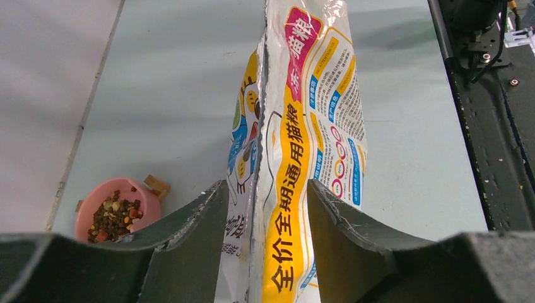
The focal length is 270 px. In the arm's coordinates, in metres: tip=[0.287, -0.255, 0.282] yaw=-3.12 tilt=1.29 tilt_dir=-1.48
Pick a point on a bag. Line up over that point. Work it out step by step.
Bag: pixel (298, 143)
Spot straight below the gripper: (275, 196)
Error right in the picture ~ 0.013 m
Error up in the picture ~ 0.047 m
Picture right, in the arm's axes = (cos(yaw), sin(yaw)) = (cos(-3.12), sin(-3.12)) = (-1.000, -0.022)
Picture up, in the arm's axes = (-sin(yaw), cos(yaw)) = (0.022, -1.000)
Move = error right * picture right + error up * picture up = 0.013 * (-1.000, -0.022) + 0.047 * (0.022, -1.000) = (-0.012, -0.047) m
Target = tip + move = (0.287, -0.255) + (-0.012, -0.047) = (0.275, -0.302) m
Length of the move = sqrt((-0.012)**2 + (-0.047)**2) = 0.049 m
Lined up before the move (within 0.02 m)? 0.049 >= 0.02, so no
